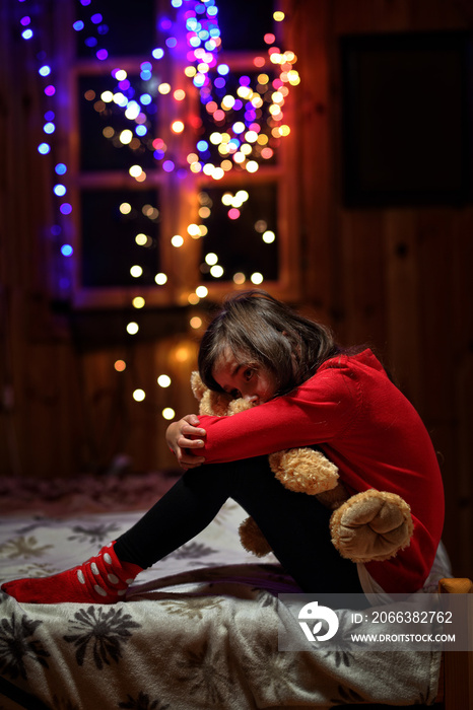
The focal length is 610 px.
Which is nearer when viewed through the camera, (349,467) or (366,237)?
(349,467)

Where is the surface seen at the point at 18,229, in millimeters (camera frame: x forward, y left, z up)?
(2312, 822, 473)

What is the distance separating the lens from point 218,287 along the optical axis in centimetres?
233

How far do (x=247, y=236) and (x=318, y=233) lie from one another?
27 cm

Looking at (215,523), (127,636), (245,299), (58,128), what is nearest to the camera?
(127,636)

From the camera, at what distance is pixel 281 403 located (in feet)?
3.19

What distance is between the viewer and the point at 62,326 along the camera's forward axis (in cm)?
230

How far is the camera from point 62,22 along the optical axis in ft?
7.54

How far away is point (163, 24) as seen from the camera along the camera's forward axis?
7.54 feet

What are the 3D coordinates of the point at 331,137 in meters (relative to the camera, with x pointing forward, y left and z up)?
(2.32, -0.36, 0.83)

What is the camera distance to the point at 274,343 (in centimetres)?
103

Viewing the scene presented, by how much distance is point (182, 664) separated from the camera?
94cm

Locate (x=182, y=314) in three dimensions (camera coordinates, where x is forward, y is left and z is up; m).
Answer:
(2.31, 0.20, 0.15)

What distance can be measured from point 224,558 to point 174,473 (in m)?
0.82

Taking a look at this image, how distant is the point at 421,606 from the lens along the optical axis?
3.09 ft

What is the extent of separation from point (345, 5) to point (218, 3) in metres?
0.48

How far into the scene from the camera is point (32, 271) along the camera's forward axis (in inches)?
91.4

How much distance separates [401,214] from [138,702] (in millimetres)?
1924

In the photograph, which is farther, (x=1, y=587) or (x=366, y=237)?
(x=366, y=237)

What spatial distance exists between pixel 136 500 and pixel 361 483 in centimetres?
102

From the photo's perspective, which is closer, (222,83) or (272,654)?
(272,654)

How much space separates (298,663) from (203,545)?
480 mm

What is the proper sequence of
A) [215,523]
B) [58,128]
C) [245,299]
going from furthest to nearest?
[58,128] → [215,523] → [245,299]
